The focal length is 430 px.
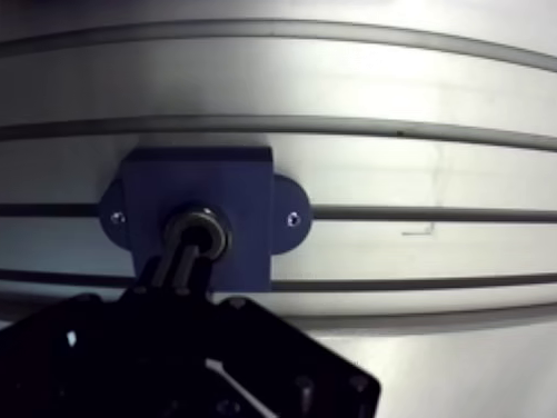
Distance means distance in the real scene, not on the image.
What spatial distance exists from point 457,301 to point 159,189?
8.19 inches

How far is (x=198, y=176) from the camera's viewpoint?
8.03 inches

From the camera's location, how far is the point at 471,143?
226 mm

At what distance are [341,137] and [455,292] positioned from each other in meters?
0.14

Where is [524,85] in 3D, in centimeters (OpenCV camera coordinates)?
(14.4, -7.3, 21.1)

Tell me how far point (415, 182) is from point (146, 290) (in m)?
0.16

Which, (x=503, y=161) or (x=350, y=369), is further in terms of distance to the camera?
(x=503, y=161)

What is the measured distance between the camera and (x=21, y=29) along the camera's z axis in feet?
0.61

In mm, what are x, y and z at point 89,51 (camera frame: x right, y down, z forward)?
(-98, -83, 197)

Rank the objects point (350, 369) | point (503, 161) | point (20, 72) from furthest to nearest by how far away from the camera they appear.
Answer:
point (503, 161) → point (20, 72) → point (350, 369)

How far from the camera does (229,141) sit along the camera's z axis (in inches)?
8.71

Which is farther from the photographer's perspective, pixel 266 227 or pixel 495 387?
pixel 495 387

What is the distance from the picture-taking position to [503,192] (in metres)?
0.24

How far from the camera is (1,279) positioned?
253 millimetres

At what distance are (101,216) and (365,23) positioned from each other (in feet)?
0.57

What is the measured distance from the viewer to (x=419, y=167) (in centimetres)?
23.0

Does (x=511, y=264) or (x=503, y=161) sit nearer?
(x=503, y=161)

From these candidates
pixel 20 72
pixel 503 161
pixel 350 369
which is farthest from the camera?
pixel 503 161

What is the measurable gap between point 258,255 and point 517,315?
204 millimetres

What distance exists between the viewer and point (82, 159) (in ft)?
0.72

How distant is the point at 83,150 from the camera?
8.62 inches

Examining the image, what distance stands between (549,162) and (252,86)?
19.0cm

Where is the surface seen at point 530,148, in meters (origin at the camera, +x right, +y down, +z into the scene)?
(0.157, -0.038, 0.230)
